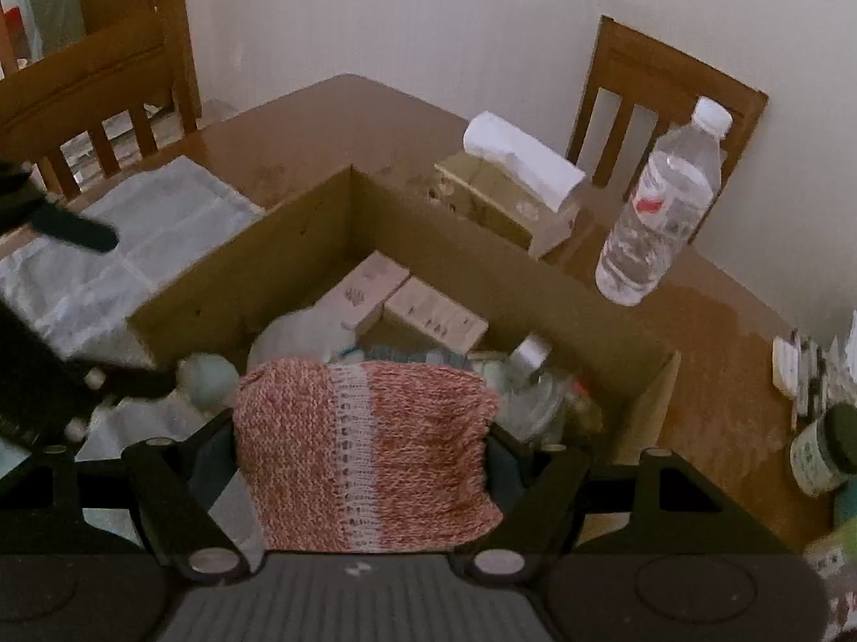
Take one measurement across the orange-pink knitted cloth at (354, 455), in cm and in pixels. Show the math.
Physical size ≈ 6.4 cm
Edge pixels: (237, 455), (483, 455)
Apparent size = 483 − 237 = 246 px
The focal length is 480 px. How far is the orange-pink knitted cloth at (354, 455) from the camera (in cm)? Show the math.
Distance from the camera = focal length × physical size / apparent size = 480 × 6.4 / 246 = 12.5 cm
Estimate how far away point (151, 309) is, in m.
0.28
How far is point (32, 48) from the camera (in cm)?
211.2
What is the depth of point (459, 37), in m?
1.08
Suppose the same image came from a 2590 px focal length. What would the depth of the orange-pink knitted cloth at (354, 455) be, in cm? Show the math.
Distance from the camera = focal length × physical size / apparent size = 2590 × 6.4 / 246 = 67.4 cm
